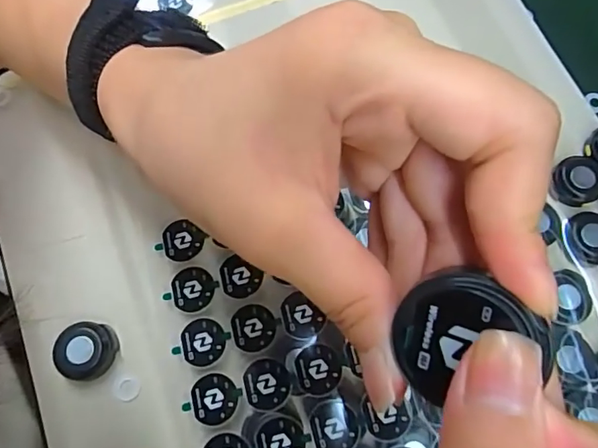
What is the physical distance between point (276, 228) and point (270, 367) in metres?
0.164

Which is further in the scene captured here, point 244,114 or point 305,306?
point 305,306

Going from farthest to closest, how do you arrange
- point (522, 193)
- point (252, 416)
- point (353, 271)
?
point (252, 416) > point (353, 271) > point (522, 193)

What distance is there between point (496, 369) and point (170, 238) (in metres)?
0.221

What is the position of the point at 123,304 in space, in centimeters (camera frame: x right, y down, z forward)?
(-9.7, 4.5, 27.4)

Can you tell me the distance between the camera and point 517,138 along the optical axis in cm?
8.5

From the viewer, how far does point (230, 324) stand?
263mm

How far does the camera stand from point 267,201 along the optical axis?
10.6 centimetres

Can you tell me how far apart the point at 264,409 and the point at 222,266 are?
78 mm

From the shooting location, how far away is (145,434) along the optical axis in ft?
0.830

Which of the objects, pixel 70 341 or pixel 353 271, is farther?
pixel 70 341

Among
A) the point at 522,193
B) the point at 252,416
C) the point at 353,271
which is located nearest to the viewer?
the point at 522,193

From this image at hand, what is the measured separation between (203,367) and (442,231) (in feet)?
0.601

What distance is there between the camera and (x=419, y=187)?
10.9cm

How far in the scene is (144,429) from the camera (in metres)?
0.254

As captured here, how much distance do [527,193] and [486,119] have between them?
0.59 inches

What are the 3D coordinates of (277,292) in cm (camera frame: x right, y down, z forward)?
(-1.2, 3.7, 26.6)

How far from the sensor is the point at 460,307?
0.320 ft

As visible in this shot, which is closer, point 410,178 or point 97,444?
point 410,178

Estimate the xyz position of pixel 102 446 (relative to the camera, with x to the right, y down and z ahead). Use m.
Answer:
(-0.100, 0.113, 0.252)

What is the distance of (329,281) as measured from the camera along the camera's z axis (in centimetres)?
11.0

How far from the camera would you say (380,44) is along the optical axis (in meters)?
0.089
